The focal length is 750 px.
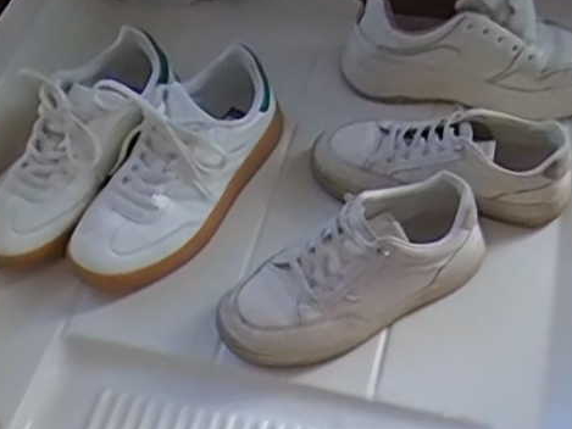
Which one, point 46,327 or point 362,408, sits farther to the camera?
point 46,327

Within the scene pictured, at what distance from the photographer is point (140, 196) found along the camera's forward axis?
63.3 cm

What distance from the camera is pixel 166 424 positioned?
597mm

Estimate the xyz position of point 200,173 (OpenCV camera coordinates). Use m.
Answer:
(-0.071, -0.034, 0.642)

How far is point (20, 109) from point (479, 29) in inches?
16.76

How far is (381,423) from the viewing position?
568mm

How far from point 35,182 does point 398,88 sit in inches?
13.68

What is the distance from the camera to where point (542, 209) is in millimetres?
649

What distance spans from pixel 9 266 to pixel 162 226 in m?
0.134

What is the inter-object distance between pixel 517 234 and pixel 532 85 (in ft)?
0.478

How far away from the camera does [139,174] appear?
25.11 inches

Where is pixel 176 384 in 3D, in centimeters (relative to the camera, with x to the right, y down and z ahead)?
(-9.0, 14.1, 61.8)

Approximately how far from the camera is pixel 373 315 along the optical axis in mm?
587

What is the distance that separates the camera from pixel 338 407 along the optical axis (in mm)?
579

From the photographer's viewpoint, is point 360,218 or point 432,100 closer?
point 360,218

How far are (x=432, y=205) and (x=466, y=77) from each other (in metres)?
0.149

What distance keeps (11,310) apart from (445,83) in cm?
44.3

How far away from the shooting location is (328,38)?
80.6 centimetres

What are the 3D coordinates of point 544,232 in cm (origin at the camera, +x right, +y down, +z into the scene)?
(23.9, 1.6, 67.5)

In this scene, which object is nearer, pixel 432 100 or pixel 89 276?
pixel 89 276

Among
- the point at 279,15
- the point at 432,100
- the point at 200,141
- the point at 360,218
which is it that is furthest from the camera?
the point at 279,15

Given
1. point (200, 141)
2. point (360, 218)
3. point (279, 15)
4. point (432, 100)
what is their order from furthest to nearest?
point (279, 15)
point (432, 100)
point (200, 141)
point (360, 218)

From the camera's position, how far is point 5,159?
712mm
